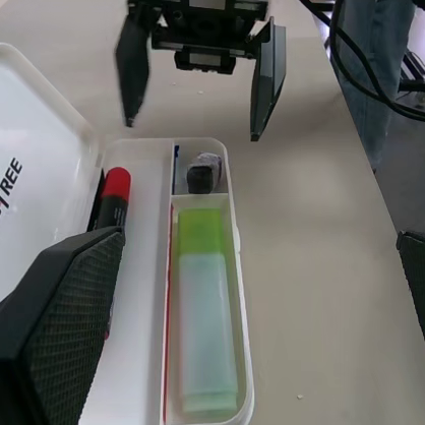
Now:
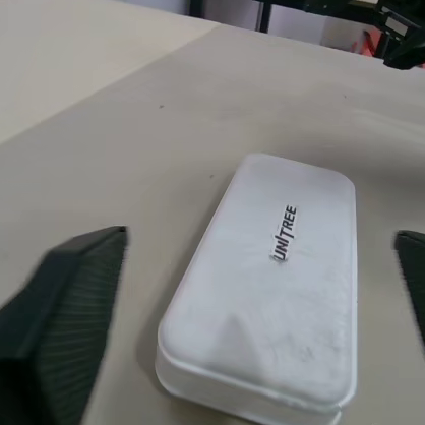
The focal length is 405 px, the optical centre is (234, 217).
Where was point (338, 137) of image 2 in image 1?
[202, 80]
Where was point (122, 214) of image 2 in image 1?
out of view
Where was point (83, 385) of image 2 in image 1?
on the gripper
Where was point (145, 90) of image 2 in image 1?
out of view
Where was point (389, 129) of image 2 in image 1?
hidden
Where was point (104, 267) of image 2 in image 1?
on the gripper
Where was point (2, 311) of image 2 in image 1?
on the gripper
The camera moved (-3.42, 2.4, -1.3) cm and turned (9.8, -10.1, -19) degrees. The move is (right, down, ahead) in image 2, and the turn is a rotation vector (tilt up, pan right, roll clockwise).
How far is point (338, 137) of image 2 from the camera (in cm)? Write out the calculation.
Same point in image 1: (202, 80)
Lens distortion: small
With the camera's turn undone = (202, 80) rotated by (-9.8, 10.1, 19) degrees = (306, 160)
Disparity in x = 306 - 338 = -32 px
Pixels from centre = 306 - 234 = 72 px
Depth = (focal length · move right - pixels from centre · move ahead) / disparity = (405 · (-3.42) - 72 · (-1.3)) / (-32) = (-1385.1 - (-93.6)) / (-32) = -1291.5 / (-32) = 40.4 cm
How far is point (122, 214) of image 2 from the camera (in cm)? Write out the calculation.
Same point in image 1: out of view, so can't triangulate
Depth ≈ 24.8 cm
